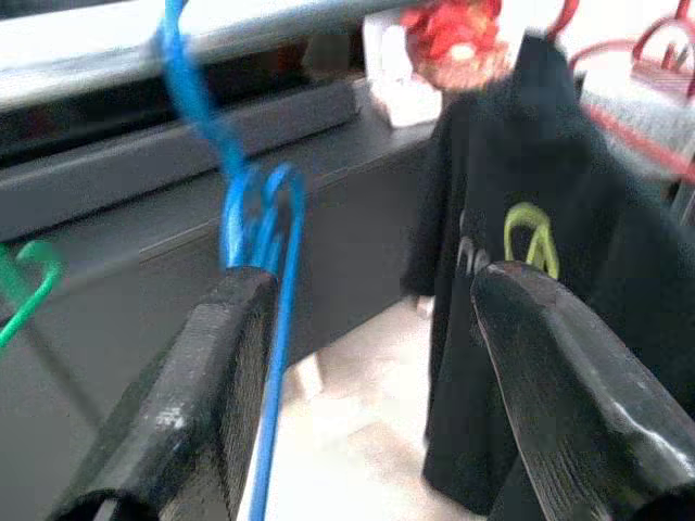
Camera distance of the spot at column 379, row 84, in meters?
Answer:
0.891
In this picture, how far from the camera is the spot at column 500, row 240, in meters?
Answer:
0.380
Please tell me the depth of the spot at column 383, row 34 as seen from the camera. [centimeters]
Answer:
91.8
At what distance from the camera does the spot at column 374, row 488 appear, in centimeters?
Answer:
83.6
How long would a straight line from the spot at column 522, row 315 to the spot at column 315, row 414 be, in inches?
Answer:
37.3
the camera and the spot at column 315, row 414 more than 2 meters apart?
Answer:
No
